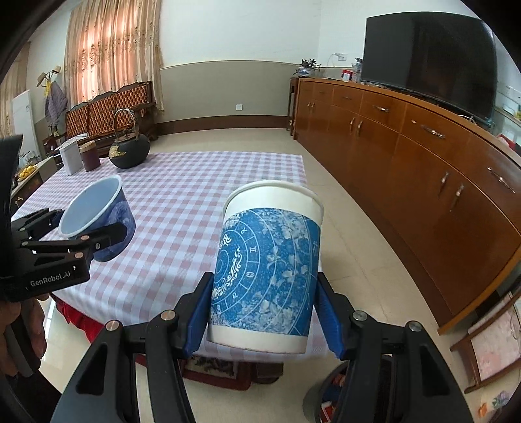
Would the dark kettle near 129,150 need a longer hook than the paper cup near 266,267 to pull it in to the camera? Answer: yes
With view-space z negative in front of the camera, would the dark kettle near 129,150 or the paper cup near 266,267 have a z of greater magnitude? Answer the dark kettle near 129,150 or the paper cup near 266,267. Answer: the dark kettle
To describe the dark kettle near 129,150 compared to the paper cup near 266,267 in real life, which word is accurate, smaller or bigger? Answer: bigger
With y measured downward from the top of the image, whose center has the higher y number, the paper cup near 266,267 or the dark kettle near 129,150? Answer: the paper cup
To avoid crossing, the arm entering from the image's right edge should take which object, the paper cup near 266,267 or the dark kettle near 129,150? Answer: the paper cup
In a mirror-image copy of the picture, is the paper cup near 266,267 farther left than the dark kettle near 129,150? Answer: yes
